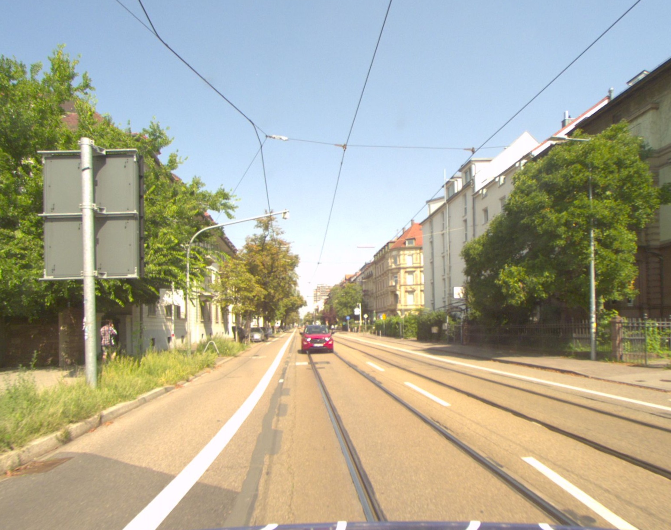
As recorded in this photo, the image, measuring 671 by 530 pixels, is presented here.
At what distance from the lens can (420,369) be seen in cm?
1508

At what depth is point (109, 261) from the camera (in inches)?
384

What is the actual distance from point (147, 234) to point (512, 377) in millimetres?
14809

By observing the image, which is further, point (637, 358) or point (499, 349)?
point (499, 349)

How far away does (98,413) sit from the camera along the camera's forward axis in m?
6.63

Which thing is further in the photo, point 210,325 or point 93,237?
point 210,325

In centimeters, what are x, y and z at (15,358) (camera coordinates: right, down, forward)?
(-1174, 346, 1429)

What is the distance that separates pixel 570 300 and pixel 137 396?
17.4 metres

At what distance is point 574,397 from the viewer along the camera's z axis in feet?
29.8

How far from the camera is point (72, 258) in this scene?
385 inches

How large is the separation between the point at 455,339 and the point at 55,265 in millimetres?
26536

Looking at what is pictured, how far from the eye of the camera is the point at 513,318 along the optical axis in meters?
23.2

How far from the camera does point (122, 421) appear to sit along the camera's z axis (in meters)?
7.25

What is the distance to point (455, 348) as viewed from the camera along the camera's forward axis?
1096 inches

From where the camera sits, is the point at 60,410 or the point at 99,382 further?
the point at 99,382

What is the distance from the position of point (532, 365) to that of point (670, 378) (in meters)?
5.28

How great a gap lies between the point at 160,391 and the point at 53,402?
3.17m

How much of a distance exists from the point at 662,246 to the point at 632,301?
547cm

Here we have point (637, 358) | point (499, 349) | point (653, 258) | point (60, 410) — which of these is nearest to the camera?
point (60, 410)

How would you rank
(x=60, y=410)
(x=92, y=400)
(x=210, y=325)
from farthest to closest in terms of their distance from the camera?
(x=210, y=325)
(x=92, y=400)
(x=60, y=410)

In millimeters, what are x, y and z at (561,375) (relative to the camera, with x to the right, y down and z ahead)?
(7819, 3817, 13002)

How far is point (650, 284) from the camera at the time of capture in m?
18.9

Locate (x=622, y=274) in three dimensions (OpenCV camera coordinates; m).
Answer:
(10.89, 0.41, 14.83)
